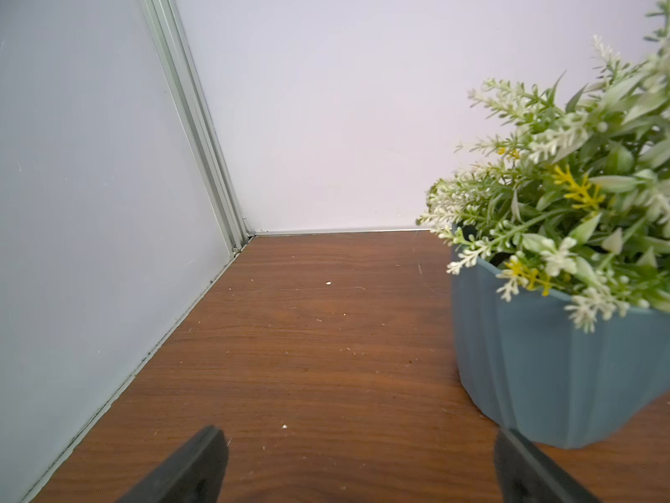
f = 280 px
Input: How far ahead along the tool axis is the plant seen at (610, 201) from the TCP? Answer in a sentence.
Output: The forward distance from the fingertips along the tool axis to the plant seen at (610, 201) is 1.8 inches.
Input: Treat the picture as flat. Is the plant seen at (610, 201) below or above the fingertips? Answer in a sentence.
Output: The plant seen at (610, 201) appears above the fingertips in the picture.
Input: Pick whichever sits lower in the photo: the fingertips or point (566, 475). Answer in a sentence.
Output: In the photo, point (566, 475) appears lower than the fingertips.
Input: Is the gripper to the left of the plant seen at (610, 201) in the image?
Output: yes
